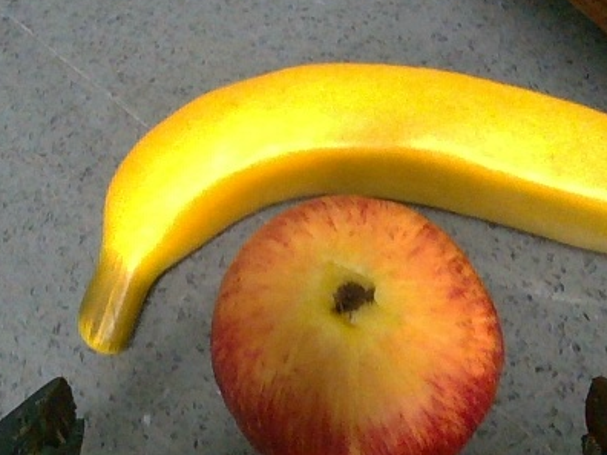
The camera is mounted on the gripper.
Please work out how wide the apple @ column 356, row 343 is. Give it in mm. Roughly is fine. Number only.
62
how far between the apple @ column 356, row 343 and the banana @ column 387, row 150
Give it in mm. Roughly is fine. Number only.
73
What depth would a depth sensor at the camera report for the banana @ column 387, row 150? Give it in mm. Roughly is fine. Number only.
176
